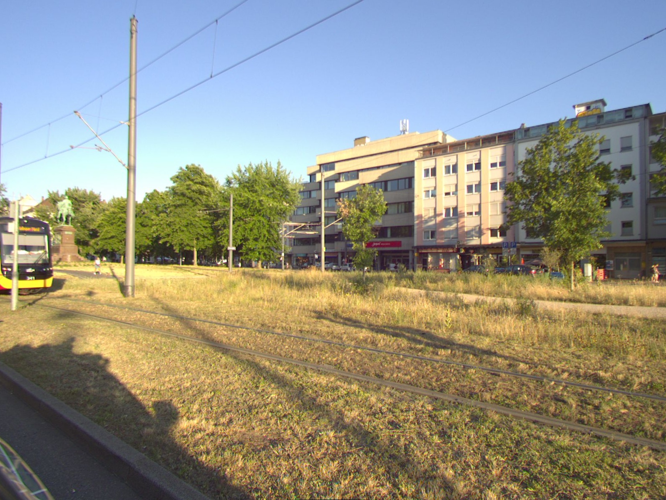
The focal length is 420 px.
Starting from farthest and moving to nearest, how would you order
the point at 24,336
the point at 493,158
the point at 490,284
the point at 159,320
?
the point at 493,158
the point at 490,284
the point at 159,320
the point at 24,336

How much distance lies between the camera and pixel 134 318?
1138 cm

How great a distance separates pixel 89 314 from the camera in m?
12.1

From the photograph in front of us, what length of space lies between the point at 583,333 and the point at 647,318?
3.04m

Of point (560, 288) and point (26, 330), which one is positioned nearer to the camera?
point (26, 330)

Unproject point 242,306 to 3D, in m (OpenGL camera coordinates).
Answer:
(-3.01, -1.83, -13.81)

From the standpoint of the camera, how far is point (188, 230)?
6545 cm

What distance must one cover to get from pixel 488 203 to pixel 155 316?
49908 mm

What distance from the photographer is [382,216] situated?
17.7 meters

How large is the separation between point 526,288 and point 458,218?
39329 mm

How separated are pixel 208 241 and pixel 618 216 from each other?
186 ft

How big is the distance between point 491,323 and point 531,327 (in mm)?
874

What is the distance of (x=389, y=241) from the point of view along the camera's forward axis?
70455 millimetres

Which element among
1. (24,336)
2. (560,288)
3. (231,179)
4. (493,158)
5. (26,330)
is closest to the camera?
(24,336)

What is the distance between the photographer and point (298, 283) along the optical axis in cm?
2456

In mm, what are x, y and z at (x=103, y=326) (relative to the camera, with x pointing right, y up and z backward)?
(-5098, -1662, -9268)

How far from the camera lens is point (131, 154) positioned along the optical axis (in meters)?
17.1

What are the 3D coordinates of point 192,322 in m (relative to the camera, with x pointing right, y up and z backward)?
(-3.54, -1.76, -10.47)

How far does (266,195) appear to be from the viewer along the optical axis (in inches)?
2372

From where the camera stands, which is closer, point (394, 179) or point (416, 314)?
point (416, 314)

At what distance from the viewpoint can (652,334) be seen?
8553 mm

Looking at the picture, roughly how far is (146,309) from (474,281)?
51.6 ft

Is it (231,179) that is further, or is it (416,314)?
(231,179)
